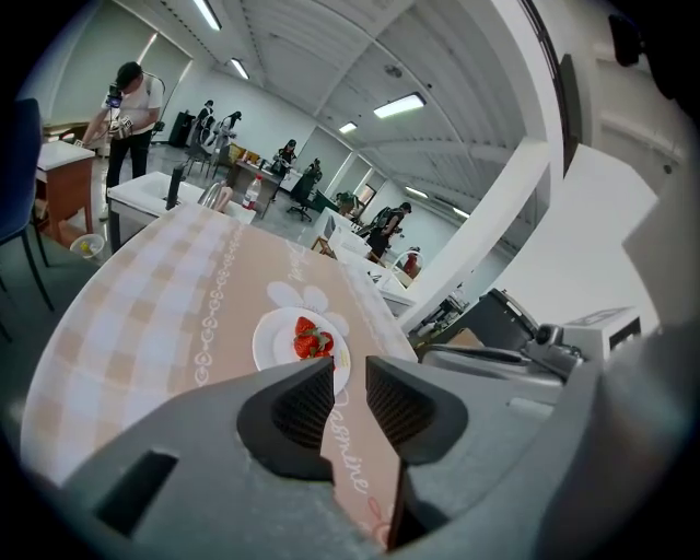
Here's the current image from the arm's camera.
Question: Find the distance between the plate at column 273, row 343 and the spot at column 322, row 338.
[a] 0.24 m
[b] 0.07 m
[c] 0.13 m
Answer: b

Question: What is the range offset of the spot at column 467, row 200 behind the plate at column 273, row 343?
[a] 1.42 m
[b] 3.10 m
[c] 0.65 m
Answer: b

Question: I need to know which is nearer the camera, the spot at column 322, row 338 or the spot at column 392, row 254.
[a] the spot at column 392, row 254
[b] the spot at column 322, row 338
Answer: b

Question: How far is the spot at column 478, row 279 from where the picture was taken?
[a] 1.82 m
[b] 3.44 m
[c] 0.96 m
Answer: b

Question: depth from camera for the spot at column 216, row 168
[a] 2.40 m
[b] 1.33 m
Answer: a

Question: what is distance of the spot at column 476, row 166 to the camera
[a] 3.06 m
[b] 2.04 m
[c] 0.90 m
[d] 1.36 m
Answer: b

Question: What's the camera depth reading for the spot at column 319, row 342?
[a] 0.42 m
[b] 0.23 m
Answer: b

